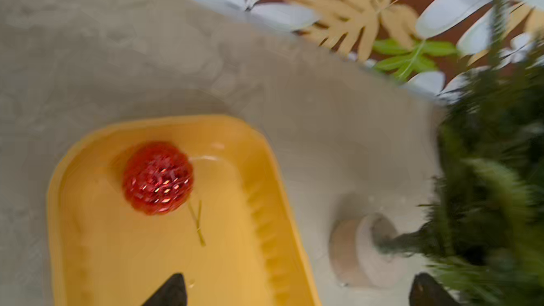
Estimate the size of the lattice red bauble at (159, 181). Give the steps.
Actual span ≈ 5.6 cm
Endpoints: (135, 152), (179, 205)
Span in pixels = √((179 − 135)² + (205 − 152)²) = 69 px
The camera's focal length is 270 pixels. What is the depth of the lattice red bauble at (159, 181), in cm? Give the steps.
Distance = focal length × actual span / span in pixels = 270 × 5.6 / 69 = 21.9 cm
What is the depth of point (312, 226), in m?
0.332
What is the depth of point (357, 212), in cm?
37.8
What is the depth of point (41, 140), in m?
0.228
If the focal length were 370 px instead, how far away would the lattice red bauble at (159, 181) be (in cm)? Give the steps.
Distance = focal length × actual span / span in pixels = 370 × 5.6 / 69 = 30.0 cm
